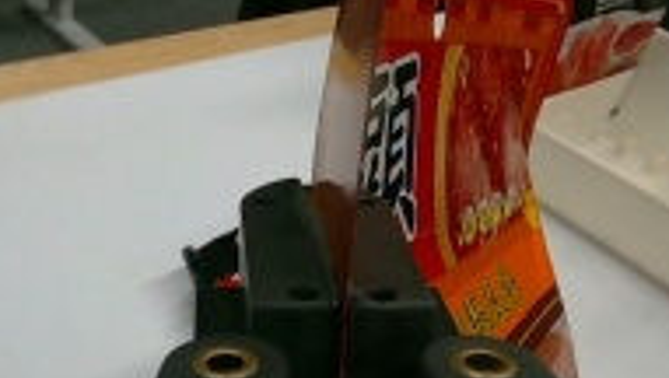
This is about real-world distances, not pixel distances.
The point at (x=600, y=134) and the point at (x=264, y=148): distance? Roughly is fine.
26 centimetres
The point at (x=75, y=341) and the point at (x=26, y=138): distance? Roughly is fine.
16 centimetres
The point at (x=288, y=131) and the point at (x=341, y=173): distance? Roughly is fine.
42 centimetres
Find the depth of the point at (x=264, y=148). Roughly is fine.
49 centimetres
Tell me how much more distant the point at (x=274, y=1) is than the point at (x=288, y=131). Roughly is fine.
118 centimetres
